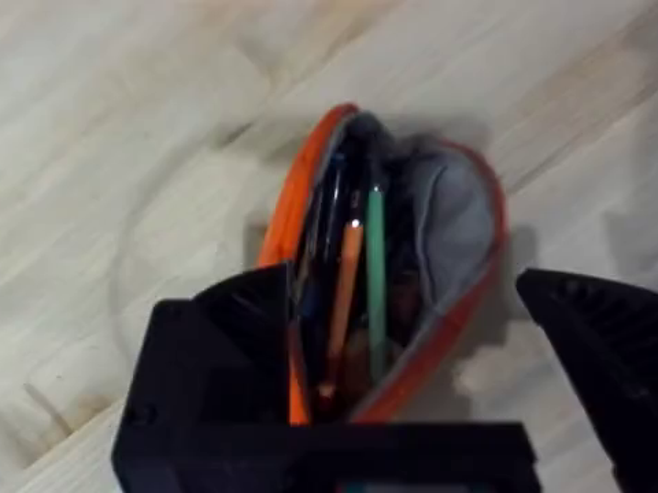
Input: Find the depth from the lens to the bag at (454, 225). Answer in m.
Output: 0.261
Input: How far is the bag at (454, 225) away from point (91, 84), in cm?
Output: 23.9
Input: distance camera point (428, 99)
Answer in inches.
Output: 12.7
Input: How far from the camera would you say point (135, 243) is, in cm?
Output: 31.7
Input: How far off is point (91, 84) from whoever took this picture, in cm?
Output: 30.9
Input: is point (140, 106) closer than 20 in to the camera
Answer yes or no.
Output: yes
